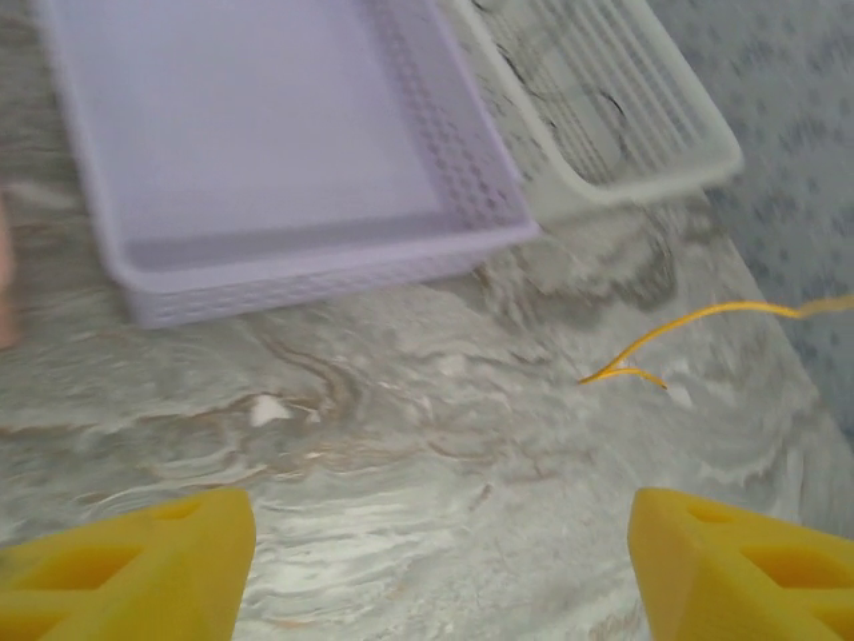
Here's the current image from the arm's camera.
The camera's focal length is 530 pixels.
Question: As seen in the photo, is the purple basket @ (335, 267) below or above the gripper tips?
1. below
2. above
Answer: 2. above

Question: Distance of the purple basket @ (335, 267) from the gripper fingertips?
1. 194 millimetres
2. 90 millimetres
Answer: 1. 194 millimetres

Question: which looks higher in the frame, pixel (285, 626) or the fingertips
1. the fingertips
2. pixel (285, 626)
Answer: 1. the fingertips

